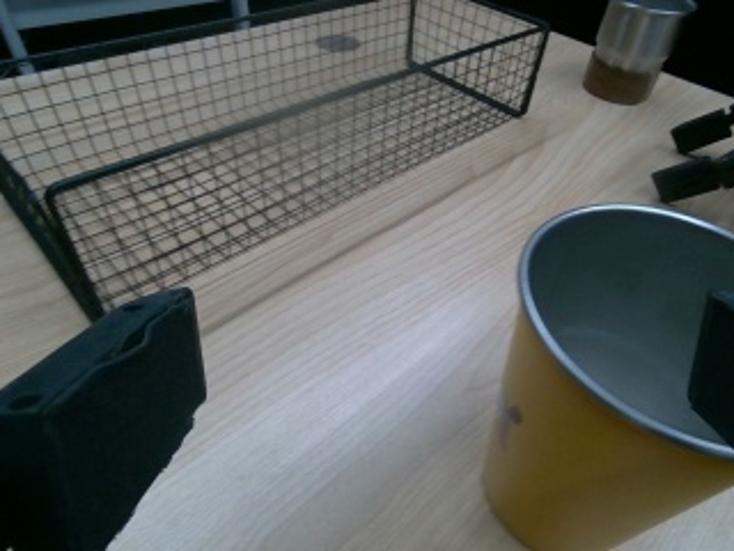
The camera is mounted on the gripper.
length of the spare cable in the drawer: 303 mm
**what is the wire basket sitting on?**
it's sitting on a light wooden table.

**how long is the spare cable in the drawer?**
303 mm

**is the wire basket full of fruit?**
no, the wire basket is empty.

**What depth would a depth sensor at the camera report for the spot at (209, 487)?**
about 20 cm

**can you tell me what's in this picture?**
a light wooden table with a black wire basket, a yellow metal cup and a silver and brown container near the back, with dark gripper fingers at the edges.

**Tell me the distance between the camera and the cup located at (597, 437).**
about 11 cm

